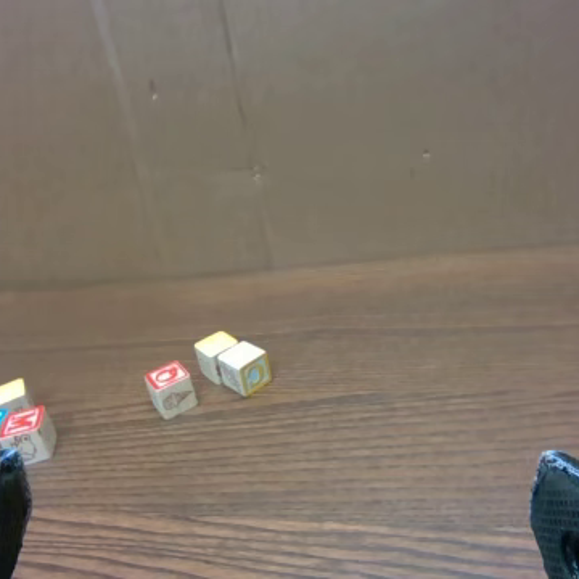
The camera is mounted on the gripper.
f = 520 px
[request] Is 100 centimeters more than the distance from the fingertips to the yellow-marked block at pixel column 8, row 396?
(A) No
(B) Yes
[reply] B
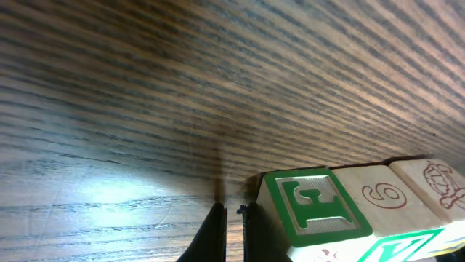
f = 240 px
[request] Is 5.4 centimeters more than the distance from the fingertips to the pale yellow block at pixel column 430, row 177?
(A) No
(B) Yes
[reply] A
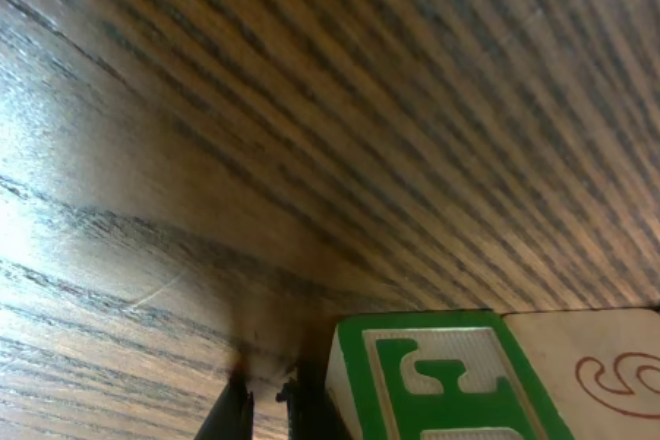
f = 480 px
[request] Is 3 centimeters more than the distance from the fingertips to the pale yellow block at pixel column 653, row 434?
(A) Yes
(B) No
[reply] B
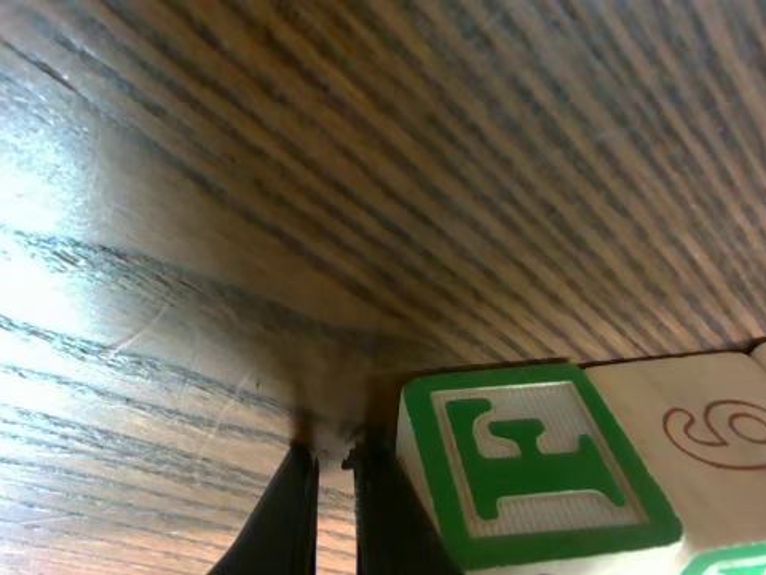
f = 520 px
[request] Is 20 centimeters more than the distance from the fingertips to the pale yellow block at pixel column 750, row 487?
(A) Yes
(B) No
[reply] A
